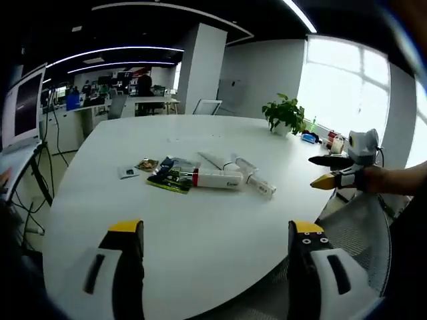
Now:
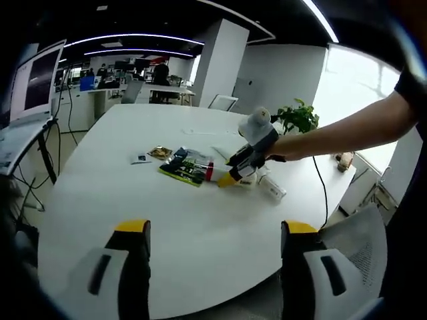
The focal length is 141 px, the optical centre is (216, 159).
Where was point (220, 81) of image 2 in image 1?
[203, 86]
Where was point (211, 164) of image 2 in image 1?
[196, 170]
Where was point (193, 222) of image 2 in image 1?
[184, 229]
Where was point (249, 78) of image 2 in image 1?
[231, 79]
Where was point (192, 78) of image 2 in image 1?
[175, 86]
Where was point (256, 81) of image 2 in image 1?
[239, 81]
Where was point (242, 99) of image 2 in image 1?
[226, 100]
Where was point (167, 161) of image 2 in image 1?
[154, 172]
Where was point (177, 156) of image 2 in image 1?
[164, 166]
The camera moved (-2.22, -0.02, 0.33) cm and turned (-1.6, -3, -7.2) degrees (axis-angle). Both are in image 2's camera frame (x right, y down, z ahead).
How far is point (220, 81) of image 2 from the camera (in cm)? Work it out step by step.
Match in image 1: (203, 86)
Lens distortion: too large to triangulate
Estimated depth ≈ 270.7 cm
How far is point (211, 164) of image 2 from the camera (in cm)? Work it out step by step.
Match in image 1: (196, 170)
Lens distortion: small
Without the rotation = (196, 170) rotated by (1.6, 3, 7.2) degrees = (203, 164)
Parallax in x = 203 − 211 = -8 px, too small to triangulate
Estimated depth ≈ 35.8 cm
